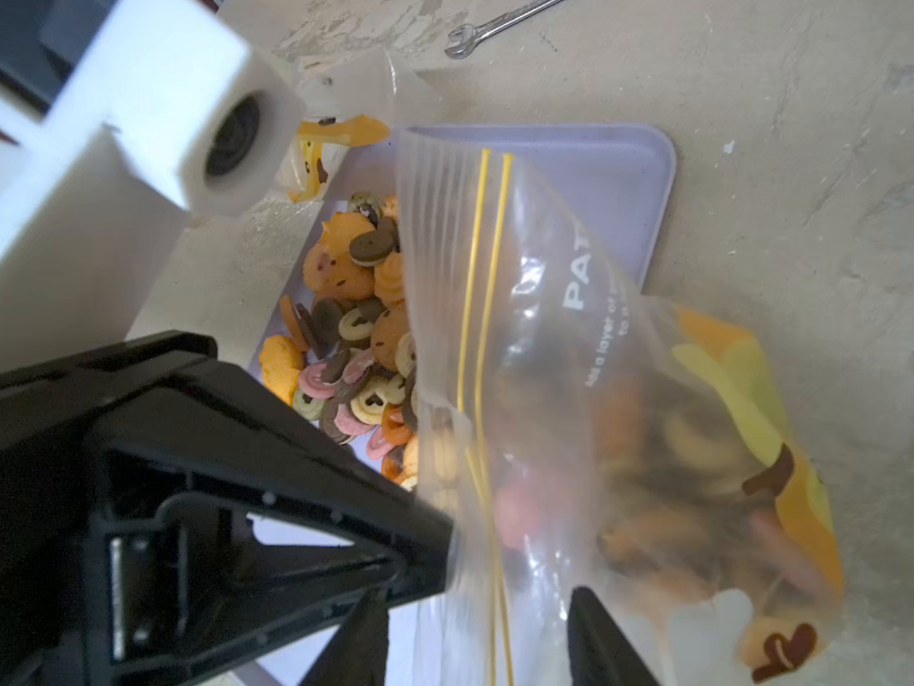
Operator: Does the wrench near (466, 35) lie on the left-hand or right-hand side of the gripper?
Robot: left
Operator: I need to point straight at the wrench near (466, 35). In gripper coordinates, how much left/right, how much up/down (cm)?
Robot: 1.1 left, 16.6 up
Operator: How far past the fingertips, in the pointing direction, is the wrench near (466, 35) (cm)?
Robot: 39.4
